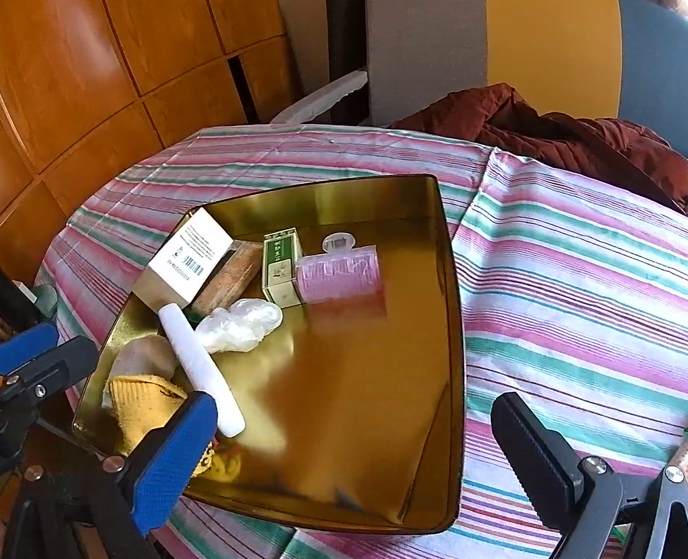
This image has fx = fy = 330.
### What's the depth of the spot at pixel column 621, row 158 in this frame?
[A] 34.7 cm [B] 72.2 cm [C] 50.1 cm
[A] 34.7 cm

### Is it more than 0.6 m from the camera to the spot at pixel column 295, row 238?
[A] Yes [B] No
[B] No

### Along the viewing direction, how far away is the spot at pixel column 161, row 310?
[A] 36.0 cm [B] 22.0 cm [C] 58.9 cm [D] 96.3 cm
[B] 22.0 cm

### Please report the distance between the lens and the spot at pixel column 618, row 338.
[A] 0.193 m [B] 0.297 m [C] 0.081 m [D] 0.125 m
[A] 0.193 m

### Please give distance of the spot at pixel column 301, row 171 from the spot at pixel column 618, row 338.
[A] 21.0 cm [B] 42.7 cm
[B] 42.7 cm

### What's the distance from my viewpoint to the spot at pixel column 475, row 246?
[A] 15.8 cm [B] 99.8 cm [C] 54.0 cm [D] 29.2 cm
[D] 29.2 cm

